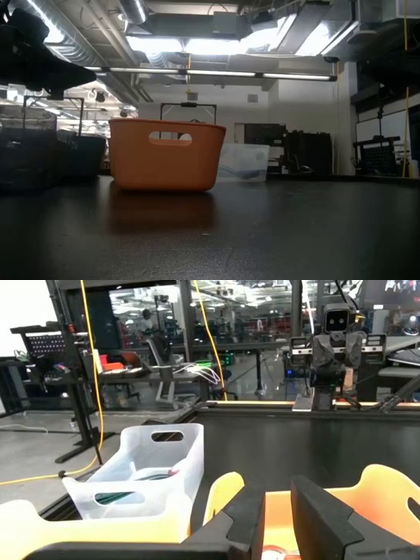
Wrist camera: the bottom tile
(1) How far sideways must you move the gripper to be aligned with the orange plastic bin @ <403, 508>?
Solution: I need to move sideways to line up with the orange plastic bin @ <403, 508>, and the move is 13.7 centimeters right.
